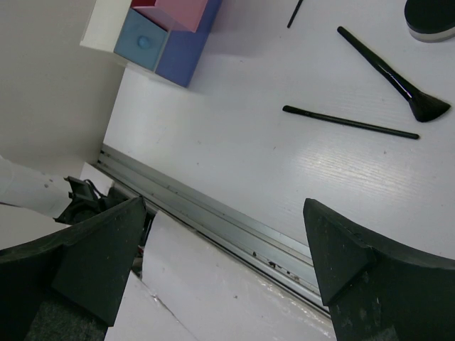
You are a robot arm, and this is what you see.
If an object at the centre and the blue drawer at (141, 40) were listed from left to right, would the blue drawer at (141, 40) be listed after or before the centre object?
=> Before
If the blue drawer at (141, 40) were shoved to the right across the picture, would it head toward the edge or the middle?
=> The middle
